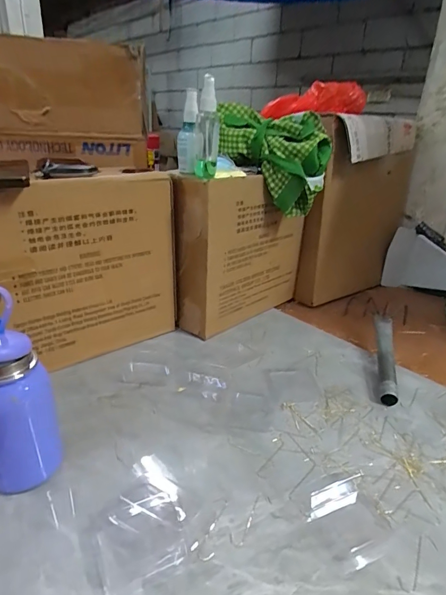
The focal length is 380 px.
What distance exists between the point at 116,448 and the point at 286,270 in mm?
503

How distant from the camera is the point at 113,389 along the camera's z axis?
54.8cm

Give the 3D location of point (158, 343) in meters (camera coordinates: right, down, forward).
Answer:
(-0.112, 0.079, 0.667)

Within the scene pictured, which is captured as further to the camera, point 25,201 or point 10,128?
point 10,128

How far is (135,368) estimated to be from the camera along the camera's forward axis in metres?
0.596

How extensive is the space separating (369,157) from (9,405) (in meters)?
0.733

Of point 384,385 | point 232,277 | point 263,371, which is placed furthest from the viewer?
point 232,277

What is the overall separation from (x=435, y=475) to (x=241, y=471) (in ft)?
0.725

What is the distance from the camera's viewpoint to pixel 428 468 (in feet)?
1.435

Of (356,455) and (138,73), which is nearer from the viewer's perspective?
(356,455)

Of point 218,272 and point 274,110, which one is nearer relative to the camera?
point 218,272

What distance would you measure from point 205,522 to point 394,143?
80.7 cm

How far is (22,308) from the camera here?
52.6 centimetres

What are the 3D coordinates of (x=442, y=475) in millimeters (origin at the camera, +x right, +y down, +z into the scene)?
(249, 201, 431)

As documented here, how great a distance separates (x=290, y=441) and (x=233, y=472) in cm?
8.7

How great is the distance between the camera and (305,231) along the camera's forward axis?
0.812m

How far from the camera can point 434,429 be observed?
50.1 centimetres

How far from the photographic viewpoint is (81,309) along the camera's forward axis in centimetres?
58.0

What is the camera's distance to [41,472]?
39.6cm

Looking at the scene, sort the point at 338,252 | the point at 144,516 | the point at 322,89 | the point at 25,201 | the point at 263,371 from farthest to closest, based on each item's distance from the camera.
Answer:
the point at 338,252 → the point at 322,89 → the point at 263,371 → the point at 25,201 → the point at 144,516

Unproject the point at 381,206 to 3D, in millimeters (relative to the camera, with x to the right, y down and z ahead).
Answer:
(370, -213, 889)

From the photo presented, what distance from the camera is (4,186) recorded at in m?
0.451

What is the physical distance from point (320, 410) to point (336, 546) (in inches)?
7.56
